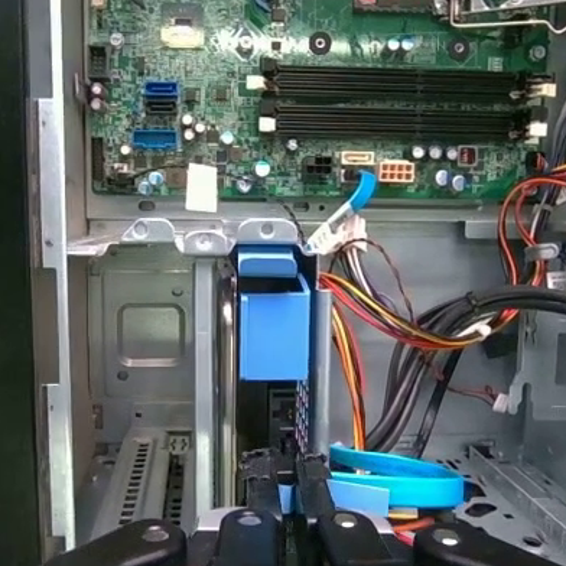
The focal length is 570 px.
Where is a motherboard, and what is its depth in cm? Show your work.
Pixel: (282, 54)
Edges: (89, 58), (545, 61)
Size in pixels = √((545 - 89)² + (61 - 58)²) = 456 px
Physical size ≈ 24.9 cm
Distance from the camera = focal length × physical size / size in pixels = 570 × 24.9 / 456 = 31.1 cm
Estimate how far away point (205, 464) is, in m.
0.18
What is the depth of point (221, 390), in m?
0.18
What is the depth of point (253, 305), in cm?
17.3
